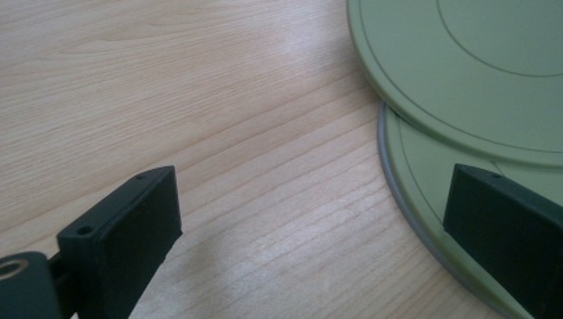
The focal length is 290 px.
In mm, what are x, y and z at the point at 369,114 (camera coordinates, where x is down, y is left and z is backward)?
(-23, -44, -145)

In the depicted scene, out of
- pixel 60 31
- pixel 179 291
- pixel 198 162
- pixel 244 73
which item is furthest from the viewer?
pixel 60 31

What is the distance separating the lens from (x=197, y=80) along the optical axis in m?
0.16

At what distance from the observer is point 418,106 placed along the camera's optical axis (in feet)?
0.41

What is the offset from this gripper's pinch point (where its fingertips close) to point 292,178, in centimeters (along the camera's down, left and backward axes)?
(0.1, 0.5, -1.4)

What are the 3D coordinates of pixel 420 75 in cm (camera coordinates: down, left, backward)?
(-3.9, -6.4, -13.2)

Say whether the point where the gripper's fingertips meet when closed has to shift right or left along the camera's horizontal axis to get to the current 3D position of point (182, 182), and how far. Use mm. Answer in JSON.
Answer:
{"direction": "left", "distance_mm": 53}

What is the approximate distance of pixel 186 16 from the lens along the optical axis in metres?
0.19

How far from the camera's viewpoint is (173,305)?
0.338ft

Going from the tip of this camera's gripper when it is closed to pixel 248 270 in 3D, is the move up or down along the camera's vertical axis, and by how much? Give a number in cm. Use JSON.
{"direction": "down", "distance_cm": 3.4}

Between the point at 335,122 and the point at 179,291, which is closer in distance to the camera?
the point at 179,291

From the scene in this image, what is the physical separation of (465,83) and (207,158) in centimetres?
12.2

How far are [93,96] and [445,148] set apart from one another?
172mm

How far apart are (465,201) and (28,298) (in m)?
0.10

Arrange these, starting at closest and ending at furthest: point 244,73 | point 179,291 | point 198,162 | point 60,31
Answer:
point 179,291
point 198,162
point 244,73
point 60,31

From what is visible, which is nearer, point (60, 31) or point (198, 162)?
point (198, 162)

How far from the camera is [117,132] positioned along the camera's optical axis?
141mm

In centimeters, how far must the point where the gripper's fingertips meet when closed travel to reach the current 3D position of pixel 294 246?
2.7

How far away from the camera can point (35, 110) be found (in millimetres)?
148

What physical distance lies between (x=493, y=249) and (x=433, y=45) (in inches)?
4.01

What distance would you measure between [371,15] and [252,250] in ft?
0.41

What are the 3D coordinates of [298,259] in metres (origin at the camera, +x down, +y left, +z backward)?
(0.038, -0.006, -0.110)

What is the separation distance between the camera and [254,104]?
0.15m

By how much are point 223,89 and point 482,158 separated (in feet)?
0.40

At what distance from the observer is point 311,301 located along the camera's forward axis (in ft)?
0.34

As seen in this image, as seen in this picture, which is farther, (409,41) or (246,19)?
(246,19)

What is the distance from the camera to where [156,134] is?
14.0 centimetres
